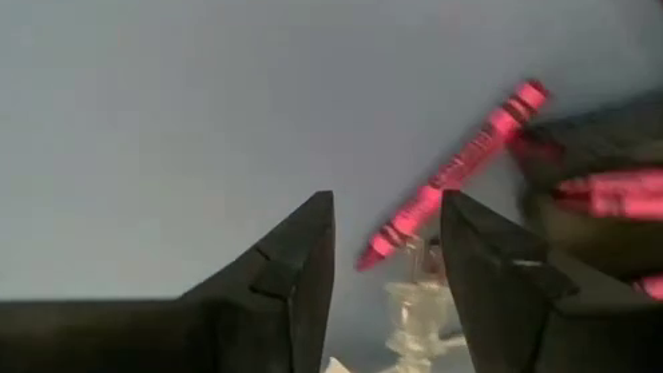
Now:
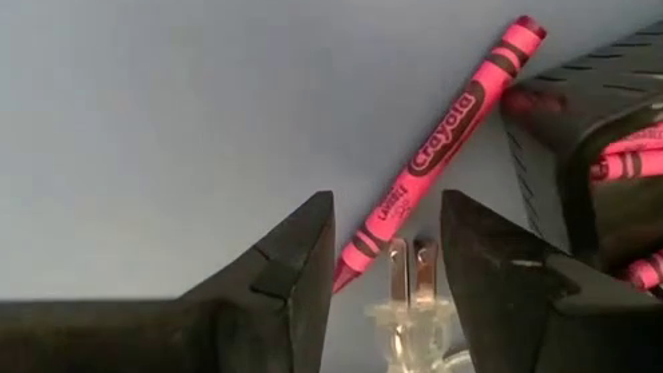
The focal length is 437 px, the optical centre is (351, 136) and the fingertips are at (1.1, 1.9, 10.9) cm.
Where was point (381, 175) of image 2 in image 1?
[407, 185]
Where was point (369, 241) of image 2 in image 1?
[394, 233]
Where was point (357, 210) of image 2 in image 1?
[382, 211]
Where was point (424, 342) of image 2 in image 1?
[426, 316]
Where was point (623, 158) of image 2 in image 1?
[610, 199]
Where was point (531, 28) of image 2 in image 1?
[539, 89]
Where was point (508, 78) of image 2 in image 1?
[518, 125]
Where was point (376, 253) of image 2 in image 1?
[398, 244]
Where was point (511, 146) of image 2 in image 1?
[516, 181]
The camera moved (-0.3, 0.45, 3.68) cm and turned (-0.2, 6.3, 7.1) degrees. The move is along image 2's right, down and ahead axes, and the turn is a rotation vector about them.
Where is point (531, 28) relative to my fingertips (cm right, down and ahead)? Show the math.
In image 1: (539, 89)
Lens distortion: small
With the camera's turn undone = (539, 89) rotated by (0.2, -6.3, -7.1) degrees = (478, 70)
Disparity in x = 478 - 531 = -53 px
Pixels from centre = 478 - 351 = 127 px
Depth = (focal length * move right - pixels from centre * move ahead) / disparity = (437 * (-0.3) - 127 * 3.68) / (-53) = (-131.1 - 467.36) / (-53) = -598.46 / (-53) = 11.3 cm
Right of the camera = (x - centre x) * depth / focal length = (531 - 351) * 11.3 / 437 = 4.7 cm
Down from the camera = (y - centre y) * depth / focal length = (28 - 136) * 11.3 / 437 = -2.8 cm
Offset = (right, down, depth) - fingertips = (4.7, -2.8, 11.3) - (1.1, 1.9, 10.9) = (3.6, -4.7, 0.4) cm
Between the fingers? no
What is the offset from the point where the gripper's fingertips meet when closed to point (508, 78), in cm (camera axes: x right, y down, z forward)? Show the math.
In image 1: (518, 125)
Lens distortion: small
With the camera's turn undone = (518, 125) rotated by (0.2, -6.3, -7.1) degrees = (462, 107)
Disparity in x = 462 - 508 = -46 px
Pixels from centre = 462 - 351 = 111 px
Depth = (focal length * move right - pixels from centre * move ahead) / disparity = (437 * (-0.3) - 111 * 3.68) / (-46) = (-131.1 - 408.48) / (-46) = -539.58 / (-46) = 11.7 cm
Right of the camera = (x - centre x) * depth / focal length = (508 - 351) * 11.7 / 437 = 4.2 cm
Down from the camera = (y - centre y) * depth / focal length = (78 - 136) * 11.7 / 437 = -1.6 cm
Offset = (right, down, depth) - fingertips = (4.2, -1.6, 11.7) - (1.1, 1.9, 10.9) = (3.1, -3.5, 0.8) cm
Between the fingers? no
